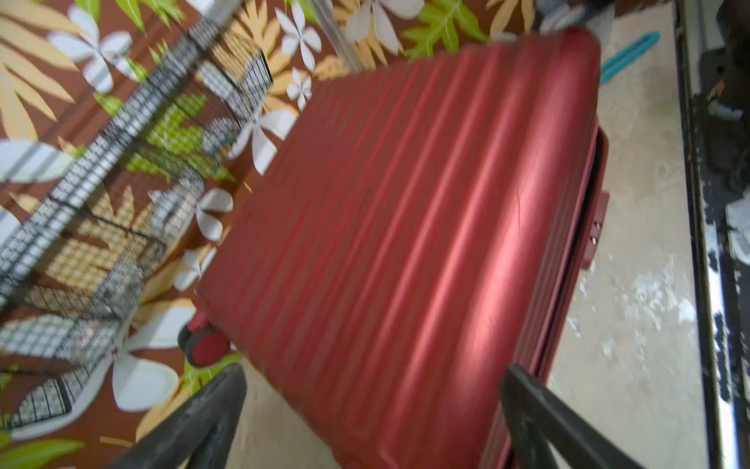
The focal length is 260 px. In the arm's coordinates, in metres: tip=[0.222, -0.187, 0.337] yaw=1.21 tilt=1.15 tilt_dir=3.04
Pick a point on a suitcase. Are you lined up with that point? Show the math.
Suitcase: pixel (389, 279)
Where the gripper would land if lowered straight down: (454, 401)
Offset right in the image ≈ -0.033 m
Offset up in the image ≈ 0.079 m
Image right, in the arm's axes = (cos(yaw), sin(yaw)) = (cos(1.21), sin(1.21)) = (0.353, 0.936)
Image up, in the arm's axes = (-sin(yaw), cos(yaw)) = (-0.936, 0.353)
Move = offset right * image right + offset up * image up = -0.033 * (0.353, 0.936) + 0.079 * (-0.936, 0.353) = (-0.086, -0.003) m
Goal = tip + move = (0.222, -0.187) + (-0.086, -0.003) = (0.136, -0.190) m
Distance to move = sqrt((-0.086)^2 + (-0.003)^2) = 0.086 m
Lined up (within 0.02 m)? 0.086 >= 0.02, so no
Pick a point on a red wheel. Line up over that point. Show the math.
Red wheel: pixel (207, 344)
Where the gripper would land if lowered straight down: (454, 401)
Offset right in the image ≈ -0.320 m
Offset up in the image ≈ 0.074 m
Image right, in the arm's axes = (cos(yaw), sin(yaw)) = (cos(1.21), sin(1.21)) = (0.353, 0.936)
Image up, in the arm's axes = (-sin(yaw), cos(yaw)) = (-0.936, 0.353)
Move = offset right * image right + offset up * image up = -0.320 * (0.353, 0.936) + 0.074 * (-0.936, 0.353) = (-0.182, -0.273) m
Goal = tip + move = (0.222, -0.187) + (-0.182, -0.273) = (0.040, -0.460) m
Distance to move = sqrt((-0.182)^2 + (-0.273)^2) = 0.328 m
Lined up already (within 0.02 m)? 0.328 >= 0.02, so no
